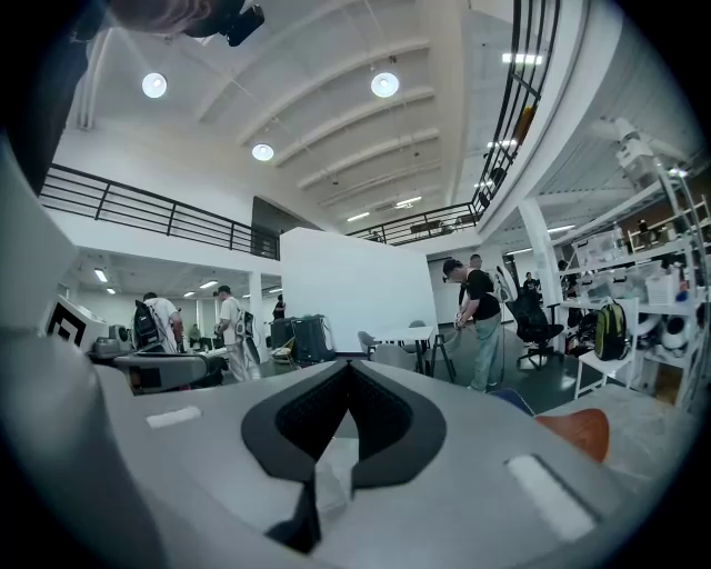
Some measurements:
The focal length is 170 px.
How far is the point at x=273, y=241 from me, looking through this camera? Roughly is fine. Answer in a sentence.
From the lens, the point at x=273, y=241 is about 493 cm away.
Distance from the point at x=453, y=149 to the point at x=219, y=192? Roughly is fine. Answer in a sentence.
The vector from the point at x=219, y=192 to the point at x=453, y=149 has a length of 618 cm.
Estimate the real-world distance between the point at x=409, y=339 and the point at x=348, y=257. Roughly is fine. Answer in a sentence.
Going straight from the point at x=409, y=339 to the point at x=348, y=257 covers 234 cm.
